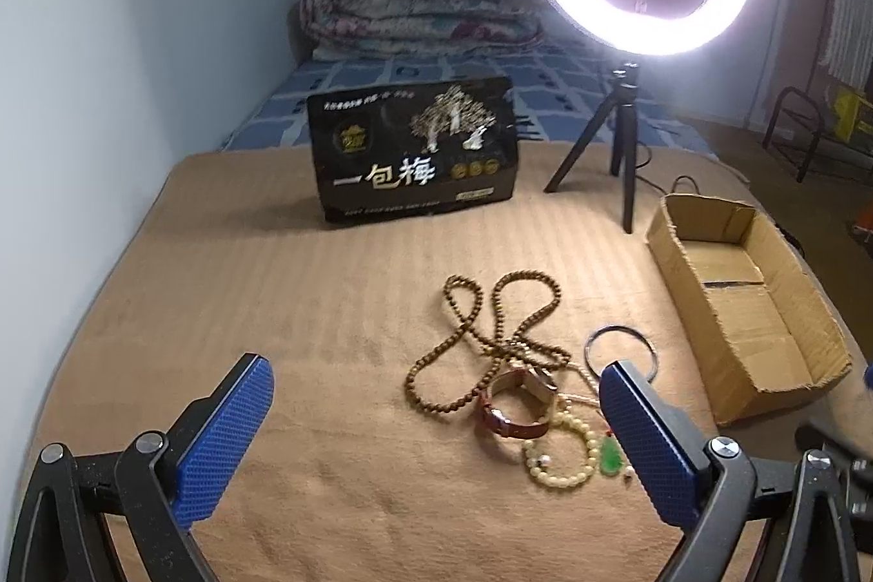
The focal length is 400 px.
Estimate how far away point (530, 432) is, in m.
0.254
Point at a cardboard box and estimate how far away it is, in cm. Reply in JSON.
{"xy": [746, 305], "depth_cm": 34.0}
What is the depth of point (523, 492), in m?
0.234
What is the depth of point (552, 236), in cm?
44.3
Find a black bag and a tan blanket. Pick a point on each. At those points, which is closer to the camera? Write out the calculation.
Black bag: pixel (418, 150), depth ≈ 43.5 cm
Tan blanket: pixel (302, 325), depth ≈ 34.8 cm
Comparison: 34.8 < 43.5
Closer to the camera: tan blanket
